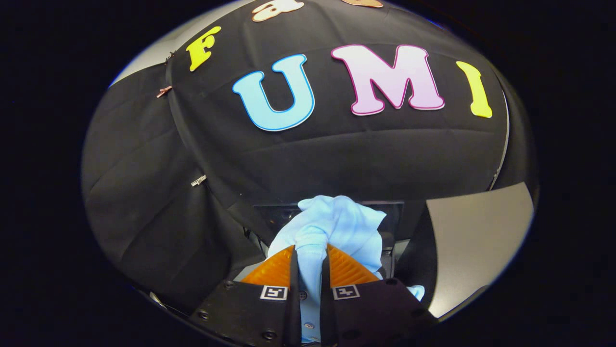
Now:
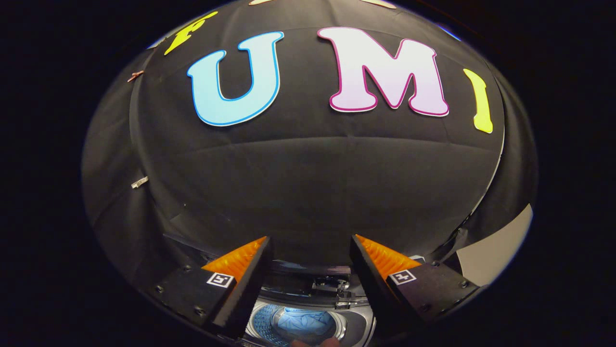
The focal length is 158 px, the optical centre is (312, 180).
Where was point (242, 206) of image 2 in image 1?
[295, 187]
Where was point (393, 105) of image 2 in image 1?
[397, 106]
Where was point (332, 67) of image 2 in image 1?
[348, 82]
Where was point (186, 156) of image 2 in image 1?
[246, 154]
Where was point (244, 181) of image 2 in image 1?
[297, 168]
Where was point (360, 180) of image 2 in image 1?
[381, 162]
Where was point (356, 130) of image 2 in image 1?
[373, 127]
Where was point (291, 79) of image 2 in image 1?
[321, 95]
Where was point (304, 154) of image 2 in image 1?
[339, 146]
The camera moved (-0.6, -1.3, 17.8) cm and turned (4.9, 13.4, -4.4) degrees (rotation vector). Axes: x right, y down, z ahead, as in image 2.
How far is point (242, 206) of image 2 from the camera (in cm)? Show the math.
Same point in image 1: (295, 187)
Lens distortion: too large to triangulate
Depth by eye ≈ 49.8 cm
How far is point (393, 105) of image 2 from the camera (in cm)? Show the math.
Same point in image 1: (397, 106)
Lens distortion: too large to triangulate
Depth by eye ≈ 30.6 cm
